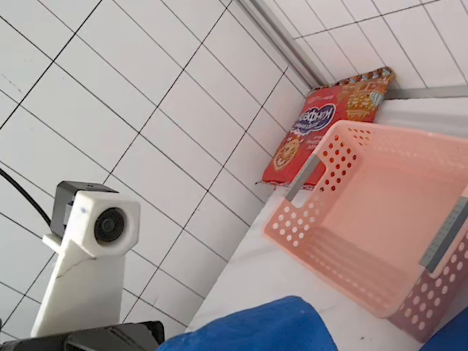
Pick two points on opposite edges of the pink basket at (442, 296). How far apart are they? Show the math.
Physical span ≈ 23.2 cm
Edge pixels: (341, 292), (441, 134)
Span in the image = √((441 - 341)² + (292 - 134)²) = 187 px
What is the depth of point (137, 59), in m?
0.782
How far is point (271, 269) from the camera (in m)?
0.765
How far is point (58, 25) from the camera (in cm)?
71.4
